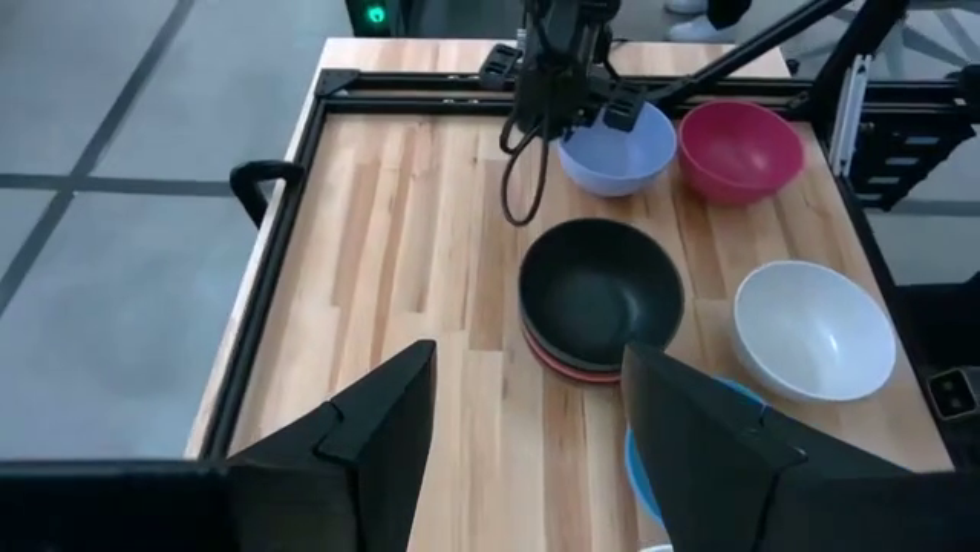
I need to line up with the black bowl at [601, 278]. How far sideways?
a) right: 10.1 cm
b) left: 10.1 cm
Answer: a) right: 10.1 cm
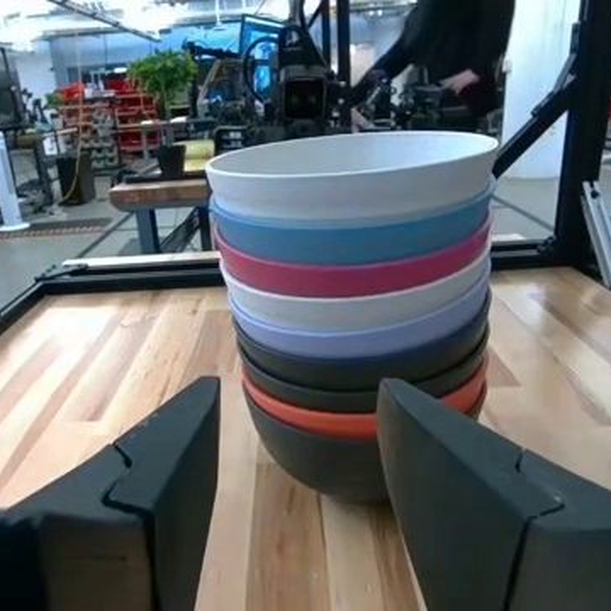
I need to line up with the white bowl at [350, 177]. How far sideways?
a) left: 2.8 cm
b) right: 2.8 cm
Answer: b) right: 2.8 cm
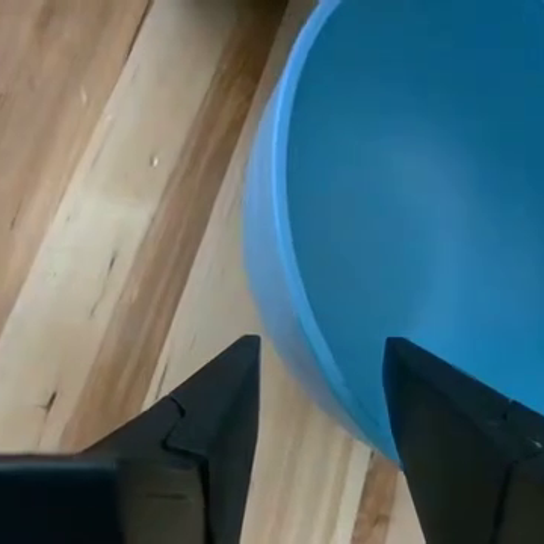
I need to line up with the light blue bowl at [455, 227]. How far sideways?
a) right: 5.6 cm
b) left: 5.6 cm
Answer: a) right: 5.6 cm
